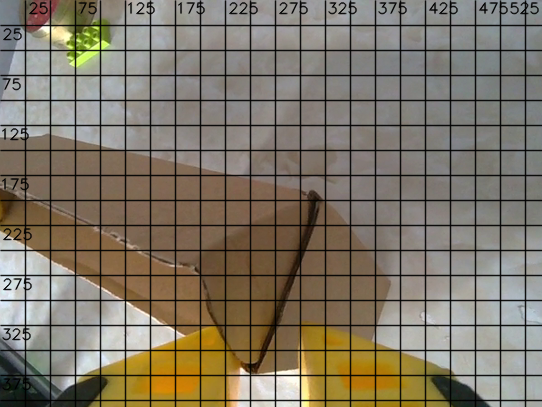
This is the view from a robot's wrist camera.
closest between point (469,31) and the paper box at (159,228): The paper box at (159,228).
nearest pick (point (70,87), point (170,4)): Point (170,4).
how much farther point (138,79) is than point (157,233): 29.6 cm.
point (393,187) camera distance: 23.5 cm.
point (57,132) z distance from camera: 43.3 cm.
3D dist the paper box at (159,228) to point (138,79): 34.4 cm.
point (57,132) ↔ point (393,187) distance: 40.4 cm.
